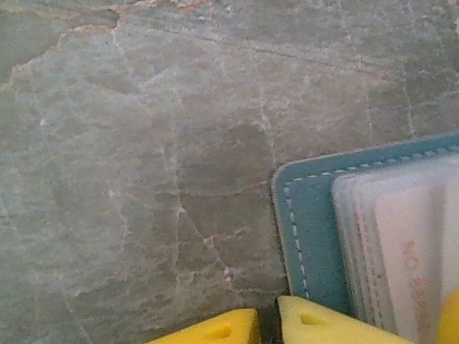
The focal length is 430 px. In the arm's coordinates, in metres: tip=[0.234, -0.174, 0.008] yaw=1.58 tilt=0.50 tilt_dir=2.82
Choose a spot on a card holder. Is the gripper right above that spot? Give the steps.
Card holder: pixel (304, 216)
Spot straight below the gripper: (264, 319)
Gap right in the picture ~ 0.009 m
Gap up in the picture ~ 0.023 m
Picture right, in the arm's axes = (cos(yaw), sin(yaw)) = (cos(1.58), sin(1.58)) = (-0.009, 1.000)
Picture up, in the arm's axes = (-sin(yaw), cos(yaw)) = (-1.000, -0.009)
Move = gap right * picture right + gap up * picture up = 0.009 * (-0.009, 1.000) + 0.023 * (-1.000, -0.009) = (-0.023, 0.009) m
Target = tip + move = (0.234, -0.174) + (-0.023, 0.009) = (0.211, -0.165) m
Length of the move = sqrt((-0.023)**2 + 0.009**2) = 0.025 m
Lined up (within 0.02 m)? 0.025 >= 0.02, so no
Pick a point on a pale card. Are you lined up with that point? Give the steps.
Pale card: pixel (413, 249)
Spot straight below the gripper: (264, 319)
Gap right in the picture ~ 0.031 m
Gap up in the picture ~ 0.017 m
Picture right, in the arm's axes = (cos(yaw), sin(yaw)) = (cos(1.58), sin(1.58)) = (-0.009, 1.000)
Picture up, in the arm's axes = (-sin(yaw), cos(yaw)) = (-1.000, -0.009)
Move = gap right * picture right + gap up * picture up = 0.031 * (-0.009, 1.000) + 0.017 * (-1.000, -0.009) = (-0.017, 0.031) m
Target = tip + move = (0.234, -0.174) + (-0.017, 0.031) = (0.217, -0.143) m
Length of the move = sqrt((-0.017)**2 + 0.031**2) = 0.035 m
Lined up (within 0.02 m)? 0.035 >= 0.02, so no
